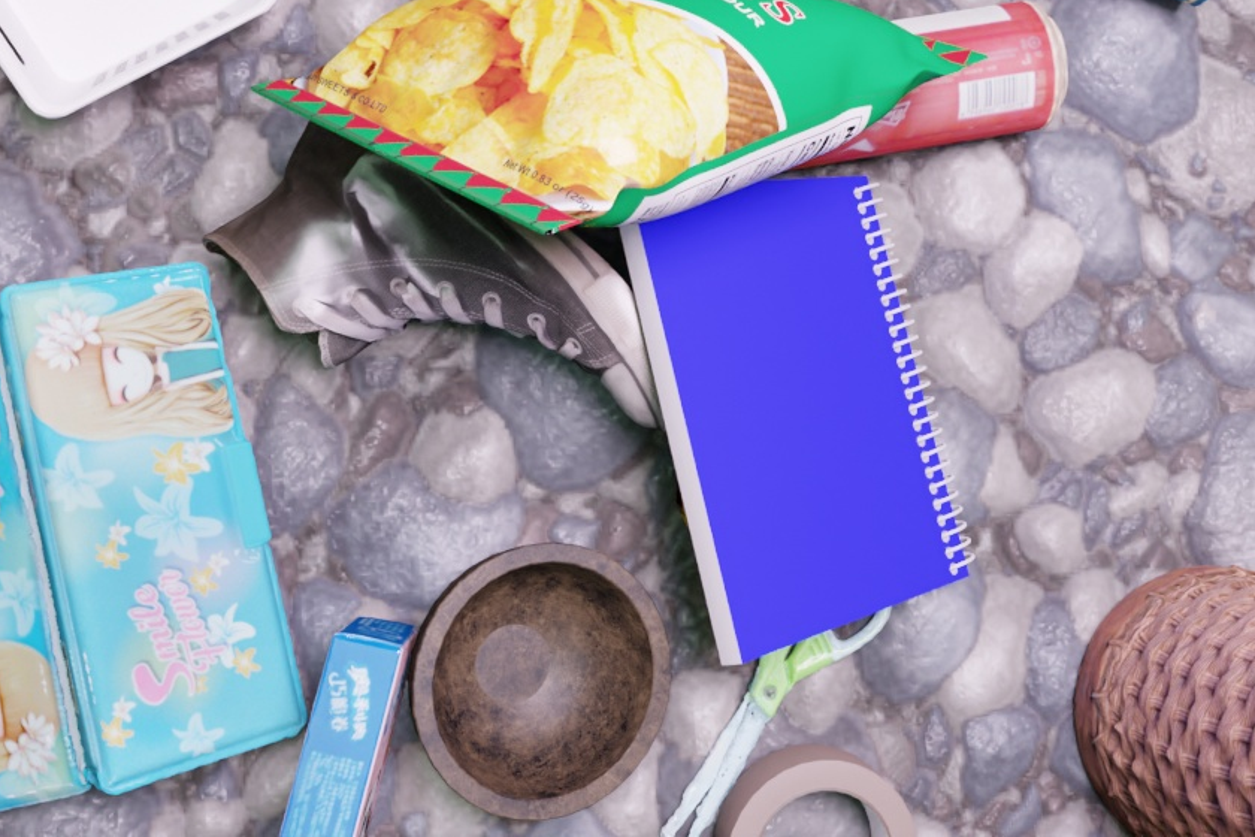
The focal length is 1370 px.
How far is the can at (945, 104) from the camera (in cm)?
69.8
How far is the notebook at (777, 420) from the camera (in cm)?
64.9
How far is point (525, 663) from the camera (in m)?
0.609
